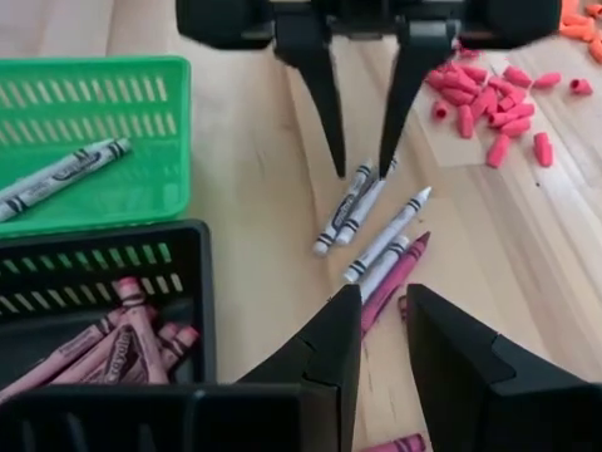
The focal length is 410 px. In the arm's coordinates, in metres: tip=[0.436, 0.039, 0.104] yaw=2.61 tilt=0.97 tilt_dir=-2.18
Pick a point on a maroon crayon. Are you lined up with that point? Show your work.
Maroon crayon: at (391, 279)
Going straight down, the gripper lands at: (346, 396)
Error right in the image ≈ 0.025 m
Error up in the image ≈ 0.062 m
Image right, in the arm's axes = (cos(yaw), sin(yaw)) = (cos(2.61), sin(2.61)) = (-0.862, 0.507)
Image up, in the arm's axes = (-sin(yaw), cos(yaw)) = (-0.507, -0.862)
Move = error right · image right + error up · image up = 0.025 · (-0.862, 0.507) + 0.062 · (-0.507, -0.862) = (-0.053, -0.041) m
Goal = tip + move = (0.436, 0.039) + (-0.053, -0.041) = (0.383, -0.002) m
Length of the move = √((-0.053)² + (-0.041)²) = 0.067 m
Lined up (within 0.02 m)? 0.067 ≥ 0.02, so no
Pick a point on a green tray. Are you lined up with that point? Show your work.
Green tray: at (138, 138)
Going straight down, the gripper lands at: (346, 396)
Error right in the image ≈ -0.139 m
Error up in the image ≈ 0.153 m
Image right, in the arm's axes = (cos(yaw), sin(yaw)) = (cos(2.61), sin(2.61)) = (-0.862, 0.507)
Image up, in the arm's axes = (-sin(yaw), cos(yaw)) = (-0.507, -0.862)
Move = error right · image right + error up · image up = -0.139 · (-0.862, 0.507) + 0.153 · (-0.507, -0.862) = (0.042, -0.202) m
Goal = tip + move = (0.436, 0.039) + (0.042, -0.202) = (0.478, -0.163) m
Length of the move = √(0.042² + (-0.202)²) = 0.206 m
Lined up (within 0.02 m)? 0.206 ≥ 0.02, so no
